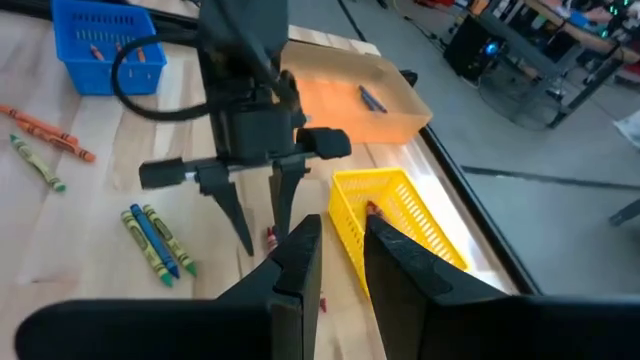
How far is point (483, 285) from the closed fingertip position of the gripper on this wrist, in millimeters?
51

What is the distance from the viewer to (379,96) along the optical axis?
65.8 centimetres

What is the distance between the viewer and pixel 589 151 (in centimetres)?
313.5

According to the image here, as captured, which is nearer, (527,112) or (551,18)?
(551,18)

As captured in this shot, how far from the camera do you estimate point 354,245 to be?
35.5 cm

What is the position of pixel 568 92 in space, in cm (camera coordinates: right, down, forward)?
(269.2, -91.0, 345.6)

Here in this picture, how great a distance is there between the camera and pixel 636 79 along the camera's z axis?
14.771ft

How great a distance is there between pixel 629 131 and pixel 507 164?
2529 mm

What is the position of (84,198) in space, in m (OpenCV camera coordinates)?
(-0.230, 0.021, 0.319)

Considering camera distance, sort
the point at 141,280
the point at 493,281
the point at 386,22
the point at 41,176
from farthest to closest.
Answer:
1. the point at 386,22
2. the point at 493,281
3. the point at 41,176
4. the point at 141,280

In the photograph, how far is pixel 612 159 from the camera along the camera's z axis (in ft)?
10.436

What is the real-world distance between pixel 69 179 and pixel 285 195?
0.736 feet

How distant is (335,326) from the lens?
1.038 feet

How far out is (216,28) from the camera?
0.706ft

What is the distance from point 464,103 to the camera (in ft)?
9.783

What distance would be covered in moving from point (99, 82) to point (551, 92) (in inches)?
156.71

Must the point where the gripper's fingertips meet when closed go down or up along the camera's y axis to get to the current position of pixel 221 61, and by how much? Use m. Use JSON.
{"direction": "up", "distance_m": 0.110}

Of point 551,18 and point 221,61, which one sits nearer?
point 221,61

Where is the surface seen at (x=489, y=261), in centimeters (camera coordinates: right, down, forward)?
(23.8, 11.7, 44.9)

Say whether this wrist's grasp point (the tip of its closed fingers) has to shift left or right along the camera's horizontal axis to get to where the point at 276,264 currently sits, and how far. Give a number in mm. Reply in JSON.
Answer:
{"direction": "left", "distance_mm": 19}

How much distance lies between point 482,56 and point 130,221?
367.2cm

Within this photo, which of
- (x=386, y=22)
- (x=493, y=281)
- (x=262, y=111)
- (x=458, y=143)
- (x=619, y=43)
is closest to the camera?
(x=262, y=111)

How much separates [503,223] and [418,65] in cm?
190.2

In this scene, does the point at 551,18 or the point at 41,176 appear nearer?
the point at 41,176

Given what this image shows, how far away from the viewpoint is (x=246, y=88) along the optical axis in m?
0.269

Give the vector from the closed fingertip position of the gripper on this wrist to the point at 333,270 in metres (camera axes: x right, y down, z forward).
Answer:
(0.007, 0.084, 0.249)

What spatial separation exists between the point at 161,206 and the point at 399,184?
28.6 centimetres
